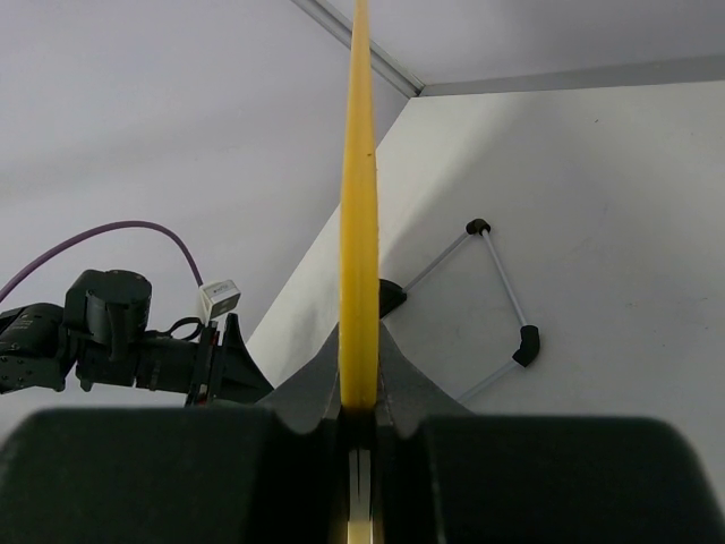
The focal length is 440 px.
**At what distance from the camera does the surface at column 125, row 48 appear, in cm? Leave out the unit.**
66.0

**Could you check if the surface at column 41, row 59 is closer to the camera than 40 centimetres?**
no

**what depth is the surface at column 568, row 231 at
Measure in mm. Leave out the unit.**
298

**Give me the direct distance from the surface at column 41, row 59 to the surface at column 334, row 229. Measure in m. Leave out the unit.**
0.496

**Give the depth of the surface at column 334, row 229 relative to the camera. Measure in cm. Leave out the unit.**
74.9

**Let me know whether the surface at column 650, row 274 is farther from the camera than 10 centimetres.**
yes

